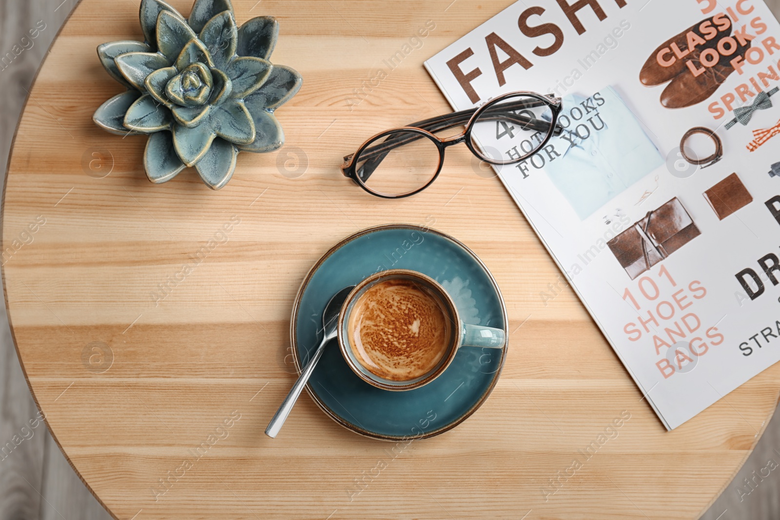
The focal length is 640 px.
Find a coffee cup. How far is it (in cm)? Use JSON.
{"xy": [405, 330], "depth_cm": 40.2}
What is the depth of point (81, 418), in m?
0.415
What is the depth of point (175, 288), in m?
0.418
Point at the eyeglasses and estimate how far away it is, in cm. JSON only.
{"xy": [427, 150], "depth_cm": 42.6}
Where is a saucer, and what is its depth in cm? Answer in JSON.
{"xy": [431, 396], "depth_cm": 41.1}
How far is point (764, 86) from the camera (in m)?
0.422
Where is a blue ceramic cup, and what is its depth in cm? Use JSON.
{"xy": [452, 322], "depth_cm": 38.0}
